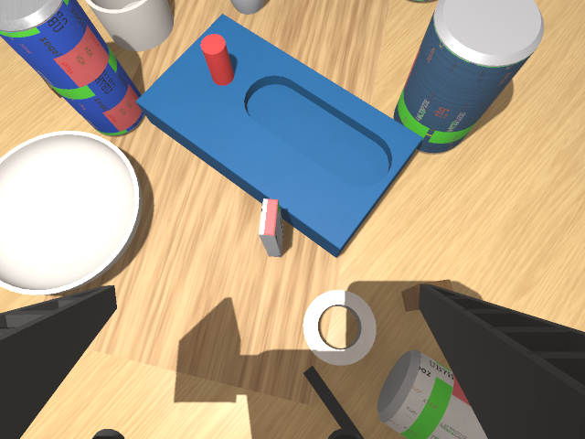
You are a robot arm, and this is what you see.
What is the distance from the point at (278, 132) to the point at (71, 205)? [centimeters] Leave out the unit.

18.9

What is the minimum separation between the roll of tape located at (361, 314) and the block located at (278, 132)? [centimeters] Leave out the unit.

2.8

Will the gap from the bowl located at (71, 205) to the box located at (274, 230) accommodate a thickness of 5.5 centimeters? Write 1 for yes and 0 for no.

1

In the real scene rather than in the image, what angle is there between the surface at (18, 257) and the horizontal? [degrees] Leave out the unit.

34

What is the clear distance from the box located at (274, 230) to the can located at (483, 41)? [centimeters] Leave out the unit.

13.2

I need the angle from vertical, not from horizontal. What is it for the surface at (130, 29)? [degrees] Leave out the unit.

2

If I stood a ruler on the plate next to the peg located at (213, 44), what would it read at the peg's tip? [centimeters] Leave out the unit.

3.8

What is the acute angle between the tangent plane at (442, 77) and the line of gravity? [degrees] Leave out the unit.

0

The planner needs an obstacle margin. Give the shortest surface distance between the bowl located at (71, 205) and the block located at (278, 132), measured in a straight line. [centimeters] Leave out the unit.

4.0

